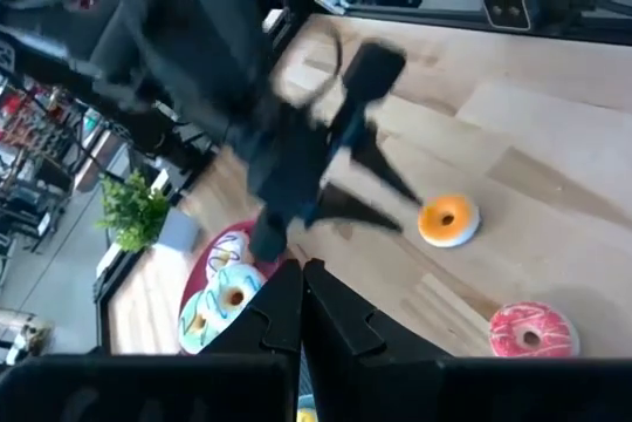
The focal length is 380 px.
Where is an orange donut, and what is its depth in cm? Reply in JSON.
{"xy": [448, 215], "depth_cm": 32.4}
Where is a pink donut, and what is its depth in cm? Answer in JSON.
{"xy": [531, 332], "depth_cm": 24.5}
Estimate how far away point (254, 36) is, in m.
0.21
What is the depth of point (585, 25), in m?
0.31
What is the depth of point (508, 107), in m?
0.34
